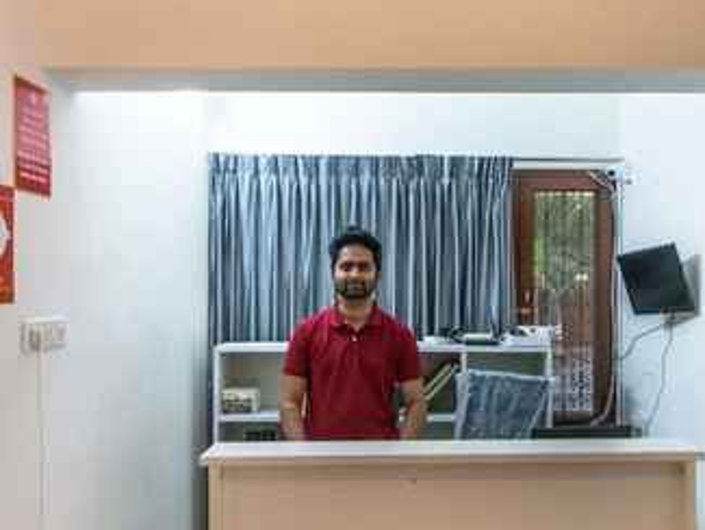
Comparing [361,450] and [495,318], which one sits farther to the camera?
[495,318]

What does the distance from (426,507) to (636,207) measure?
2.57 meters

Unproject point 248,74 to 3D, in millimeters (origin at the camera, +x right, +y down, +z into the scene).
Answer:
(-268, -501, 2454)

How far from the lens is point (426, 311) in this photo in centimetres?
458

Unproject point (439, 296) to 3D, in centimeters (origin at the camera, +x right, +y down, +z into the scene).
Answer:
(45, 16, 458)

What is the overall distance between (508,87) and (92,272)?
4.45 ft

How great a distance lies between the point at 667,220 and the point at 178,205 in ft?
6.89

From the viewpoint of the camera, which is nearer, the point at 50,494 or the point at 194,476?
the point at 50,494

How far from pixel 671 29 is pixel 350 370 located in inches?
63.8

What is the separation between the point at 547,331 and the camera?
4513mm

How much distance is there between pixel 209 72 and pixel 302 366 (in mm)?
1252

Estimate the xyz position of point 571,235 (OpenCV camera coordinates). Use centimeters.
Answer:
(117, -16, 473)

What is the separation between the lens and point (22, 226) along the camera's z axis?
236 centimetres

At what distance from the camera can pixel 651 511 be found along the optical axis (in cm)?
222

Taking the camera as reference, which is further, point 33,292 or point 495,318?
point 495,318

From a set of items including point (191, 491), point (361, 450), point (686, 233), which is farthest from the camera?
point (191, 491)

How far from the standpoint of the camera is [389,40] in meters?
2.34

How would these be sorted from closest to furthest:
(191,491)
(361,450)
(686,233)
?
(361,450), (686,233), (191,491)

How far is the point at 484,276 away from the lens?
4564 millimetres

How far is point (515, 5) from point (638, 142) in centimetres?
226

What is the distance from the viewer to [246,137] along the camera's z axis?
15.5 feet

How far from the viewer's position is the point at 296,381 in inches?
129

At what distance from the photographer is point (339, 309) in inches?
130
